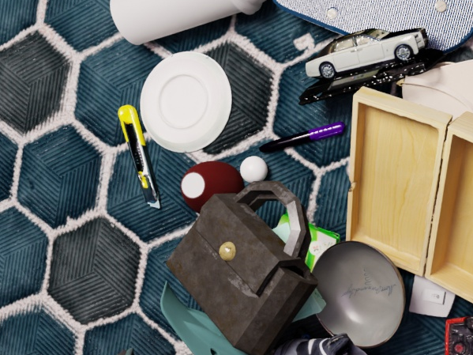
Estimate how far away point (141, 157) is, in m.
1.130
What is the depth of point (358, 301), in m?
0.976
